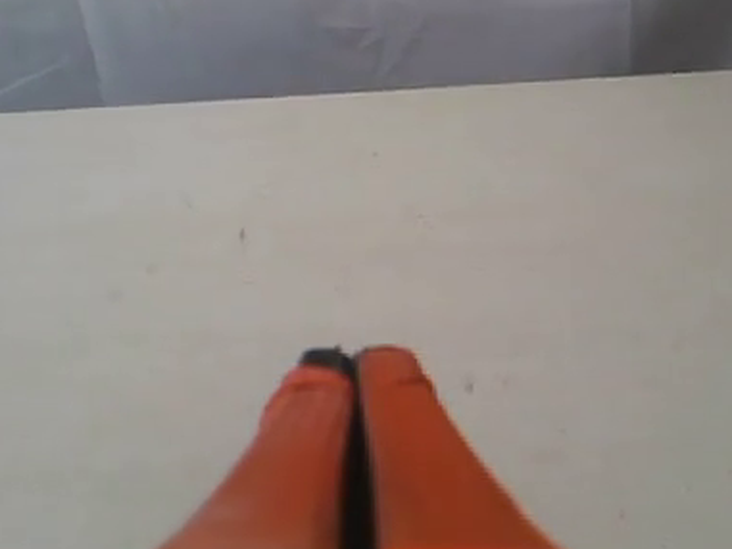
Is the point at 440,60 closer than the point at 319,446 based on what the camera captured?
No

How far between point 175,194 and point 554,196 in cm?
24.1

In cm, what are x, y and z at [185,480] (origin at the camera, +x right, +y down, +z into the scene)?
(-8.0, 9.1, 43.6)

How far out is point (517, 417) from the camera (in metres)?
0.450

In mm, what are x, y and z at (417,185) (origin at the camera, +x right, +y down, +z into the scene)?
(33, -57, 603)

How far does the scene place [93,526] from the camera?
421 mm

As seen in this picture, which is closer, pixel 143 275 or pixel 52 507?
pixel 52 507

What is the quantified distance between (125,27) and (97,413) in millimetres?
426

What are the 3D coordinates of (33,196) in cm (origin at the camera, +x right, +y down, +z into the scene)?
(-21.8, -5.1, 62.2)

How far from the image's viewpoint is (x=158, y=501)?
1.406 feet

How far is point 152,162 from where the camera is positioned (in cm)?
64.5

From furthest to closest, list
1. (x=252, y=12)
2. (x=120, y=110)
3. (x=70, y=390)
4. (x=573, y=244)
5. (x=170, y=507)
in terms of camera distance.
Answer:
(x=252, y=12)
(x=120, y=110)
(x=573, y=244)
(x=70, y=390)
(x=170, y=507)

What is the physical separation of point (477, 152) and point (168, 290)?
0.225 meters

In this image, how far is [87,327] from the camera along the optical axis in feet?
1.706

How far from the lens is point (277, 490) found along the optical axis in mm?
85

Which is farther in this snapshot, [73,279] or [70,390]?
[73,279]

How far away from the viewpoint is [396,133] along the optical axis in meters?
0.655

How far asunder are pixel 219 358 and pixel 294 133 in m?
0.223

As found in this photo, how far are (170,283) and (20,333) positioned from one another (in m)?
0.083

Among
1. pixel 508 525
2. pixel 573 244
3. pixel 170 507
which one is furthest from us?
pixel 573 244

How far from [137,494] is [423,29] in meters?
0.479

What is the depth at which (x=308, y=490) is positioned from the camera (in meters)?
0.085

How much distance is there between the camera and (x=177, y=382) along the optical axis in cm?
48.2
